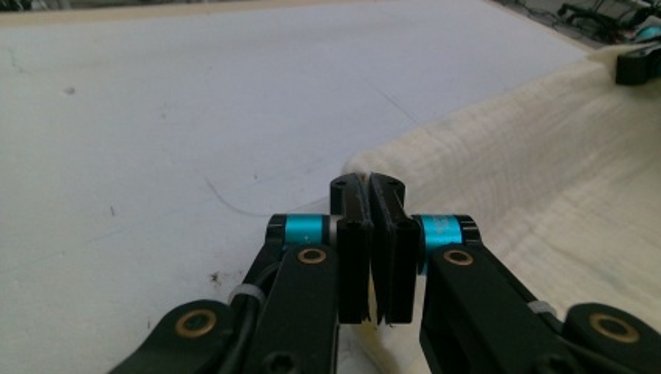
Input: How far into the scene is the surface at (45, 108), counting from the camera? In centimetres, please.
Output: 18.8 cm
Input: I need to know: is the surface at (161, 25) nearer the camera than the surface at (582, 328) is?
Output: no
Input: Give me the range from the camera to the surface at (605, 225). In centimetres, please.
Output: 19.7 cm
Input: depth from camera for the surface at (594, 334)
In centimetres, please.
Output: 5.2 cm
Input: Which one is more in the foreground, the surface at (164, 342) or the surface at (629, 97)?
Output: the surface at (164, 342)
